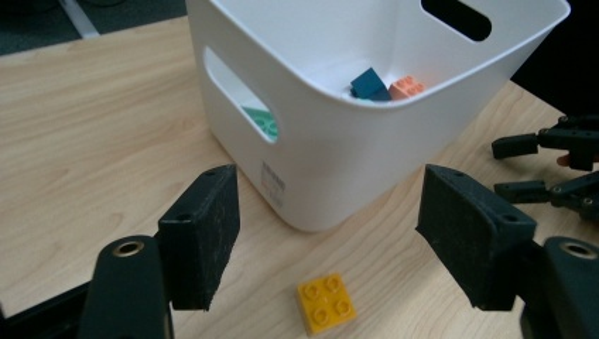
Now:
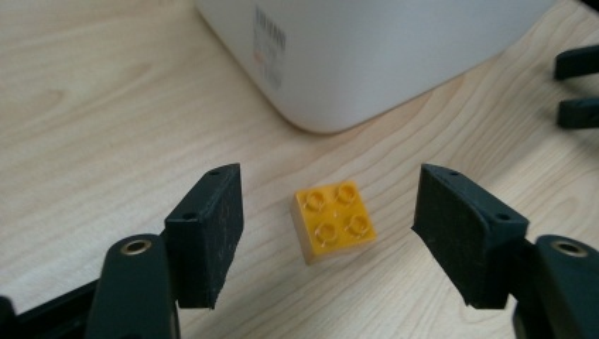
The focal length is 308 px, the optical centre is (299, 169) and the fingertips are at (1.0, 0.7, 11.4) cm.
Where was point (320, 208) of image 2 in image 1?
[315, 298]
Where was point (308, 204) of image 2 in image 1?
[306, 295]
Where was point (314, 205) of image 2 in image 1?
[311, 296]
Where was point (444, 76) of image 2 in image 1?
[407, 171]
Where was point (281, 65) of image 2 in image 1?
[282, 196]
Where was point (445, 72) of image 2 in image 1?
[408, 167]
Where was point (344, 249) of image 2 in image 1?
[334, 325]
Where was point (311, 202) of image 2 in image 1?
[308, 294]
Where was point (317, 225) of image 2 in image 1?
[313, 311]
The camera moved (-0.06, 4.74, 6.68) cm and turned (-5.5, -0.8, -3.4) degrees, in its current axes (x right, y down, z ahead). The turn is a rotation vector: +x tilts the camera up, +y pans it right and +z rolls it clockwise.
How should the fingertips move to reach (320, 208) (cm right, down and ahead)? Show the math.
Match in image 1: (315, 298)
Lens distortion: small
Corrected for the turn = (315, 298) rotated by (5.5, 0.8, 3.4) degrees = (312, 265)
Parallax in y = 265 - 208 = 57 px
Pixels from centre = 265 - 169 = 96 px
Depth = (focal length × move down - pixels from centre × move ahead) / parallax = (308 × 4.74 - 96 × 6.68) / 57 = (1459.92 - 641.28) / 57 = 818.64 / 57 = 14.4 cm
Right of the camera = (x - centre x) × depth / focal length = (320 - 299) × 14.4 / 308 = 1.0 cm
Down from the camera = (y - centre y) × depth / focal length = (208 - 169) × 14.4 / 308 = 1.8 cm
From the fingertips = (right, down, depth) - fingertips = (1.0, 1.8, 14.4) - (1.0, 0.7, 11.4) = (0.0, 1.1, 3.0) cm
Is that point where the fingertips would close? no
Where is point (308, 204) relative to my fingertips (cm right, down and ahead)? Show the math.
Match in image 1: (306, 295)
Lens distortion: small
Corrected for the turn = (306, 295) rotated by (5.5, 0.8, 3.4) degrees = (304, 262)
Parallax in y = 262 - 204 = 58 px
Pixels from centre = 262 - 169 = 93 px
Depth = (focal length × move down - pixels from centre × move ahead) / parallax = (308 × 4.74 - 93 × 6.68) / 58 = (1459.92 - 621.24) / 58 = 838.68 / 58 = 14.5 cm
Right of the camera = (x - centre x) × depth / focal length = (308 - 299) × 14.5 / 308 = 0.4 cm
Down from the camera = (y - centre y) × depth / focal length = (204 - 169) × 14.5 / 308 = 1.6 cm
From the fingertips = (right, down, depth) - fingertips = (0.4, 1.6, 14.5) - (1.0, 0.7, 11.4) = (-0.6, 0.9, 3.1) cm
Is that point where the fingertips would close? no
